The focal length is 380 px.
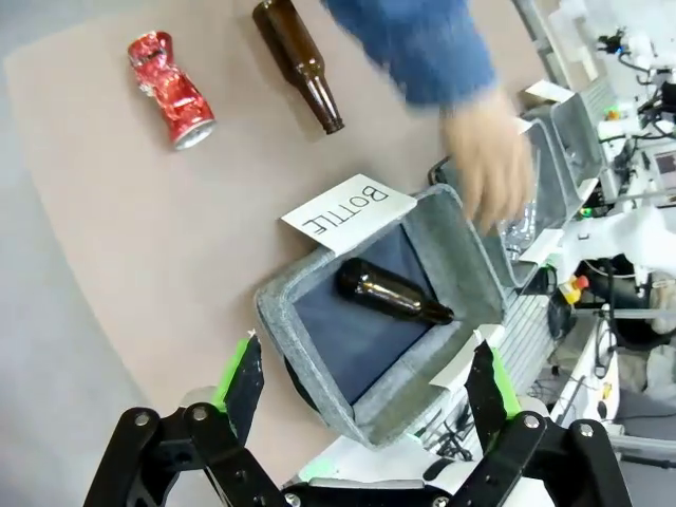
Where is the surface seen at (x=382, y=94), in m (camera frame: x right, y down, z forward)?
(0.068, -0.251, 0.547)

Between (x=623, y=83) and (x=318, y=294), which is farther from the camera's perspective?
(x=623, y=83)

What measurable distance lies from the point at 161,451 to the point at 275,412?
369 mm

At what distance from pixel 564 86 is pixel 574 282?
1068 mm

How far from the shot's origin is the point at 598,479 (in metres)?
0.07

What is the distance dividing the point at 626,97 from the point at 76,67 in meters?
3.21

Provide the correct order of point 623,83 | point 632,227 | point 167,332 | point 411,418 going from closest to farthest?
point 167,332
point 411,418
point 632,227
point 623,83

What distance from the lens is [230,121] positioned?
415 millimetres

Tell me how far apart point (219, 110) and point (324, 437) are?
1.405 ft

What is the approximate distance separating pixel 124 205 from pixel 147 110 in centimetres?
10.8

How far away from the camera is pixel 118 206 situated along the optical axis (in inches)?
13.55

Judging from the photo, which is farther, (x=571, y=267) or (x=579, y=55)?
(x=579, y=55)

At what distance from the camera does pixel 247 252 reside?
0.42 meters

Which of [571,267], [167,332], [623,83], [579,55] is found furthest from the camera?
[623,83]

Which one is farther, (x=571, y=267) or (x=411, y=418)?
(x=571, y=267)

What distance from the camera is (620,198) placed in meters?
1.66

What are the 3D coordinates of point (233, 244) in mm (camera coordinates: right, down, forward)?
(-115, -16, 413)

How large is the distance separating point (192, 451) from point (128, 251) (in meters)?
0.32

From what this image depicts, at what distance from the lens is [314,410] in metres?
0.46

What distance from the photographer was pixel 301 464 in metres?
0.45

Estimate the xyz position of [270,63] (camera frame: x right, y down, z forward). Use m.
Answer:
(-0.086, -0.251, 0.445)

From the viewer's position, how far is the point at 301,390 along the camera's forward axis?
438mm

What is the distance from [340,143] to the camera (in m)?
0.50
